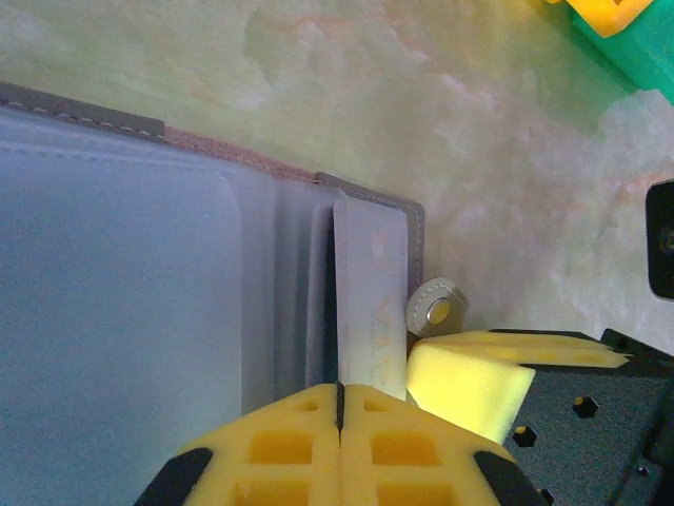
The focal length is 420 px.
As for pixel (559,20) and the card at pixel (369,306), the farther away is pixel (559,20).
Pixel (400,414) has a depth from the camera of three inches.
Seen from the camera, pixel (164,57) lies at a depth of four inches.
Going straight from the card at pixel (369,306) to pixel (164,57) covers three inches.
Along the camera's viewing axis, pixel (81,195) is four inches out.
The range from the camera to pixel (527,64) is eight inches.
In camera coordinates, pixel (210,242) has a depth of four inches.
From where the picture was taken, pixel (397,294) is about five inches away.
